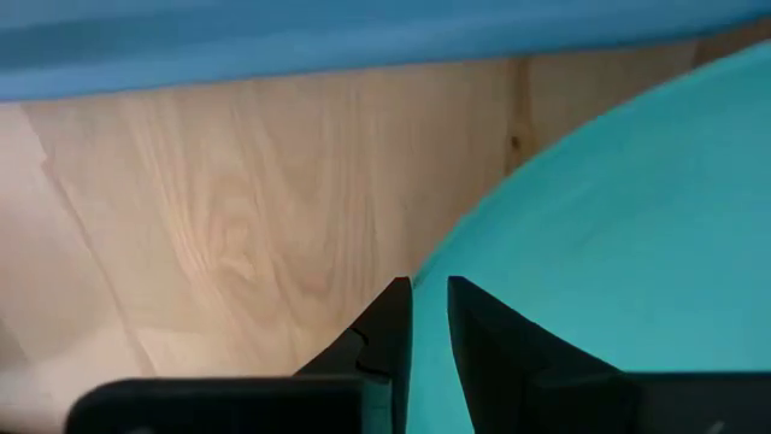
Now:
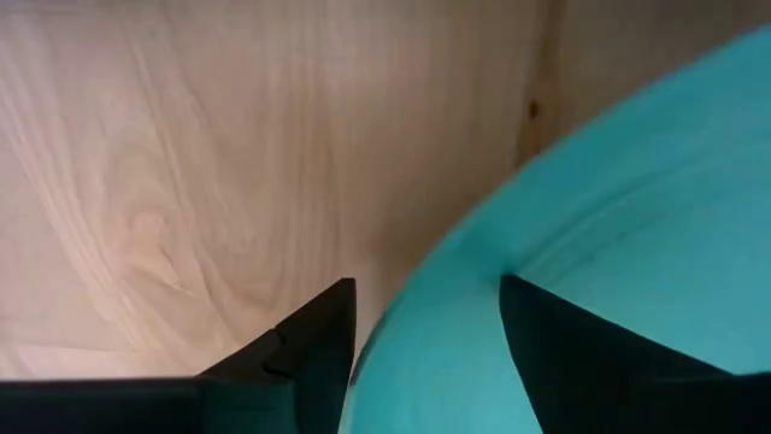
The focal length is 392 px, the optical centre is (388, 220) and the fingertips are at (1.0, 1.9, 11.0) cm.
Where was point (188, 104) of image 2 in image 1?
[267, 143]
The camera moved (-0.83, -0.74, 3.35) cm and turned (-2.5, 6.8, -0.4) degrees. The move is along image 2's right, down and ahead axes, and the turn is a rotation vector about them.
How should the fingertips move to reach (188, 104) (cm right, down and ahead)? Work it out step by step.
Match in image 1: (267, 143)
Lens distortion: small
Without the rotation = (267, 143) rotated by (2.5, -6.8, 0.4) degrees = (213, 120)
Shift in x = 213 - 188 = 25 px
Pixels from centre = 213 - 388 = -175 px
Depth = (focal length × move right - pixels from centre × move ahead) / shift = (392 × (-0.83) - (-175) × 3.35) / 25 = (-325.36 - (-586.25)) / 25 = 260.89 / 25 = 10.4 cm
Right of the camera = (x - centre x) × depth / focal length = (188 - 388) × 10.4 / 392 = -5.3 cm
Down from the camera = (y - centre y) × depth / focal length = (104 - 220) × 10.4 / 392 = -3.1 cm
Offset = (right, down, depth) - fingertips = (-5.3, -3.1, 10.4) - (1.0, 1.9, 11.0) = (-6.3, -5.0, -0.6) cm
Would the fingertips close on that exact spot? no
